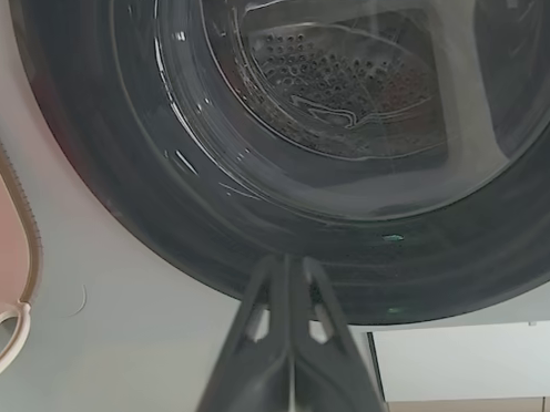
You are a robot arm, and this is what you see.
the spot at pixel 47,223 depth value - 499mm
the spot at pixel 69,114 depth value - 385mm
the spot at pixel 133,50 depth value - 369mm
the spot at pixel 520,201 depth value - 391mm
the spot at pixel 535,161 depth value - 388mm
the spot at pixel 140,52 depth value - 373mm
